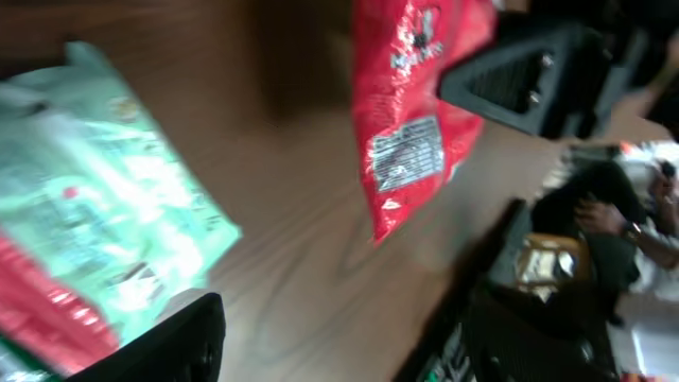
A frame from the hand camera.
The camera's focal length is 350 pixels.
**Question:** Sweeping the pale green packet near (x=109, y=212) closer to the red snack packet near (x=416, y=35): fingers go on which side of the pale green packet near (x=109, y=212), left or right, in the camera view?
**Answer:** left

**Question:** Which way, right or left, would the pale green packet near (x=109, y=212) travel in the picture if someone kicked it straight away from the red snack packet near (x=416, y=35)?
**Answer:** left

